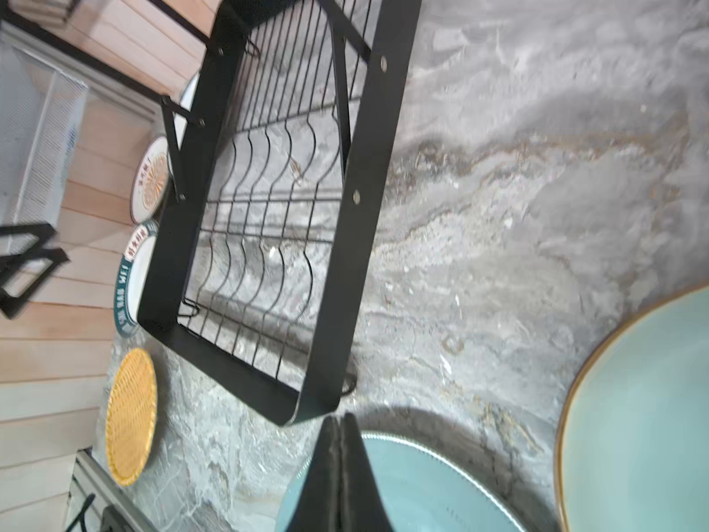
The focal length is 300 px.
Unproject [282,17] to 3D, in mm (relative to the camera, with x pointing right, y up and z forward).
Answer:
(-102, 325, 406)

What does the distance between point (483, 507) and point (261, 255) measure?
286 millimetres

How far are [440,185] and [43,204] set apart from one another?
0.652 metres

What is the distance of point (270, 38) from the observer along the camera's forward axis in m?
0.415

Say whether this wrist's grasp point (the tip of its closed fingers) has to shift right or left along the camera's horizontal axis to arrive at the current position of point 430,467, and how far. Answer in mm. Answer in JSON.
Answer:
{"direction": "right", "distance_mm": 56}

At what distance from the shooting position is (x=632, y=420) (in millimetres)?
158

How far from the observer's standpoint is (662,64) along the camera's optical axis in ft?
0.571

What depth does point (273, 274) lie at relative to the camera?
327mm

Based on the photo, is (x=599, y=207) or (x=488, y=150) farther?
(x=488, y=150)

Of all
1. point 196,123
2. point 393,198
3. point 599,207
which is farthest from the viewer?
point 196,123

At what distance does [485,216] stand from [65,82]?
73.4cm

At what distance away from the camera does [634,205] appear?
0.170m

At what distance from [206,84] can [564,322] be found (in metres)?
0.483

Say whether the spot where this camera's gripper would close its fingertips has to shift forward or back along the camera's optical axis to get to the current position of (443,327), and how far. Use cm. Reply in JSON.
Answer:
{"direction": "forward", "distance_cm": 12.0}

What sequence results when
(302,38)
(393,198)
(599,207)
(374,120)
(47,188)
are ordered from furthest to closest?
1. (47,188)
2. (302,38)
3. (393,198)
4. (374,120)
5. (599,207)

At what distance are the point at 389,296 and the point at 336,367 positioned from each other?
67 millimetres

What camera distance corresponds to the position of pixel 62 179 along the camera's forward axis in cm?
50.0

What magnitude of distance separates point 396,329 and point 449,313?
0.043 m

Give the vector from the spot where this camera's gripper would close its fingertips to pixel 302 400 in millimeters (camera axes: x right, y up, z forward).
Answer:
(-29, -35, 103)

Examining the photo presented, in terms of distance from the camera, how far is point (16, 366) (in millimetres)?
520

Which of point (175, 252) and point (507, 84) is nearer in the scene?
point (507, 84)

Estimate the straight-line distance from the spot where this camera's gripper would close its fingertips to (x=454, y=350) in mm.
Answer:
136

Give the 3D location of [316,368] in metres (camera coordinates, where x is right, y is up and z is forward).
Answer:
(-0.028, -0.067, 0.209)

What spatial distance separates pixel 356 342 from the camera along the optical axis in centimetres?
25.2

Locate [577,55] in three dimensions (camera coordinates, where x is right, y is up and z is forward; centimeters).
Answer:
(14.2, 12.6, 19.8)

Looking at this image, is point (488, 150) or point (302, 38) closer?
point (488, 150)

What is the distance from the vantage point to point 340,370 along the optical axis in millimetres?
235
